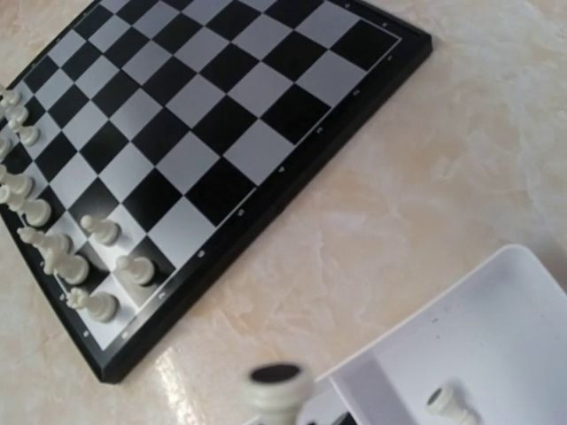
From this vantage point, how far off is the point at (132, 256)? Measure in inches. Leave out the unit.
=> 10.2
Say the depth of the point at (374, 80). Measure in inches. Leave out the unit.
=> 10.2
Is the point at (173, 78) more distant from the camera than 6 inches?
=> Yes.
Is it the case that the point at (24, 26) is closer to the camera than the point at (64, 400)?
=> No.
Is distance camera to the point at (499, 56) smaller than 15 inches?
=> Yes.
